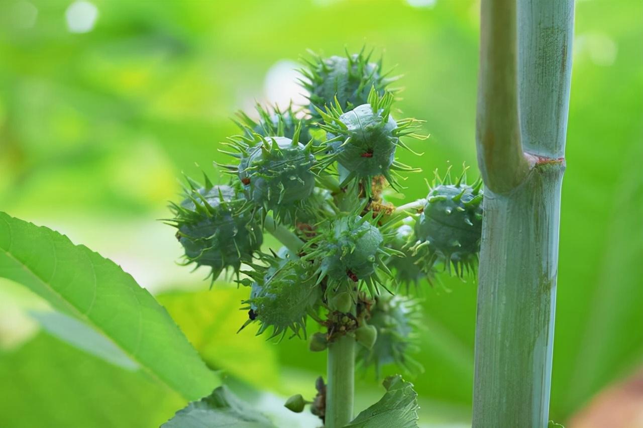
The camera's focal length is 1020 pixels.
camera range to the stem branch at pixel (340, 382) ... 0.28 m
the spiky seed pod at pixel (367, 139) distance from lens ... 0.26 m
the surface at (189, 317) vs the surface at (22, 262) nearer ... The surface at (22, 262)
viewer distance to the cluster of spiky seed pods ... 0.28 m
